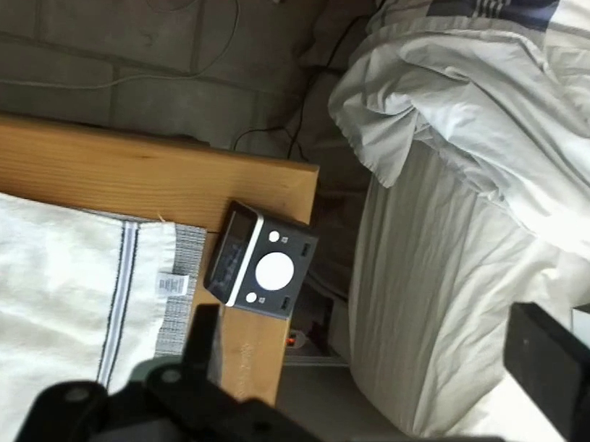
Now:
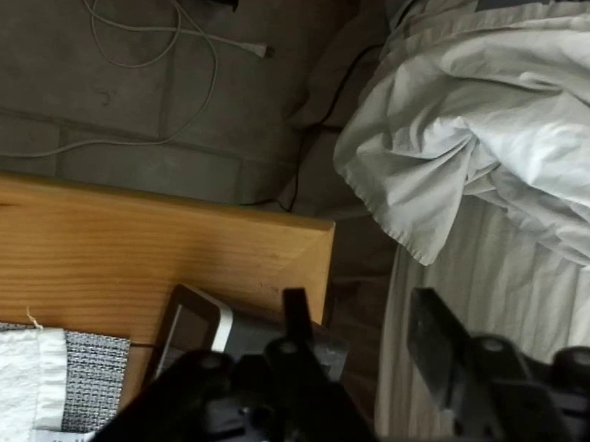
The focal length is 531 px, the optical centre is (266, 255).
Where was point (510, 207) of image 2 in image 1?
[440, 151]
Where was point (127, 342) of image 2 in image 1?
[205, 230]
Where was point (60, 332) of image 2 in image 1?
[173, 224]
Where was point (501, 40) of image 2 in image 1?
[438, 41]
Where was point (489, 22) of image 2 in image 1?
[432, 26]
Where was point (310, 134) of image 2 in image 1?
[313, 73]
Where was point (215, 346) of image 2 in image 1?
[254, 235]
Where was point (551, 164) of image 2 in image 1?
[459, 129]
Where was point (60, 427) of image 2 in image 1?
[171, 272]
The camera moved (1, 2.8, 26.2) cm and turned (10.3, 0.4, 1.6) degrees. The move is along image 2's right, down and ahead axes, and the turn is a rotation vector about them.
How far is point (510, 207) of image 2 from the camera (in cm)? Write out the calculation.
In image 1: (440, 151)
Lens distortion: small
Without the rotation = (440, 151) rotated by (-10.3, -0.4, -1.6) degrees = (431, 243)
Disparity in x = 431 - 510 = -79 px
Pixels from centre = 431 - 266 = 165 px
Depth = (focal length * move right - pixels from centre * move ahead) / disparity = (531 * 1 - 165 * 26.2) / (-79) = (531 - 4323) / (-79) = -3792 / (-79) = 48.0 cm
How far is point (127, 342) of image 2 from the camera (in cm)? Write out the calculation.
In image 1: (205, 230)
Lens distortion: small
Without the rotation = (205, 230) rotated by (-10.3, -0.4, -1.6) degrees = (201, 328)
Disparity in x = 201 - 127 = 74 px
Pixels from centre = 201 - 266 = -65 px
Depth = (focal length * move right - pixels from centre * move ahead) / disparity = (531 * 1 - (-65) * 26.2) / 74 = (531 - (-1703)) / 74 = 2234 / 74 = 30.2 cm
